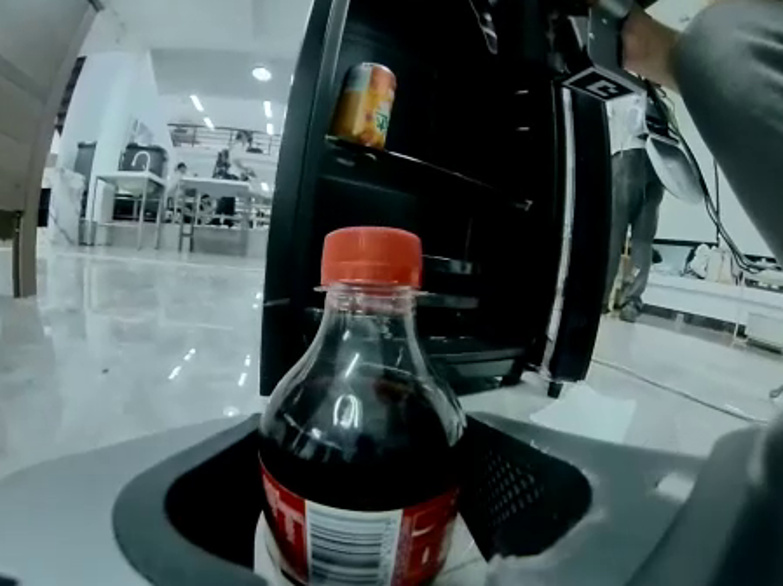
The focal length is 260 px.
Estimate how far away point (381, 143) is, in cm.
26.6
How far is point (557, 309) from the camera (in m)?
0.291
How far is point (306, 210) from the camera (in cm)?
19.7
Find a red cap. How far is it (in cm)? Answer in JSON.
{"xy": [372, 257], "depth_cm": 9.1}
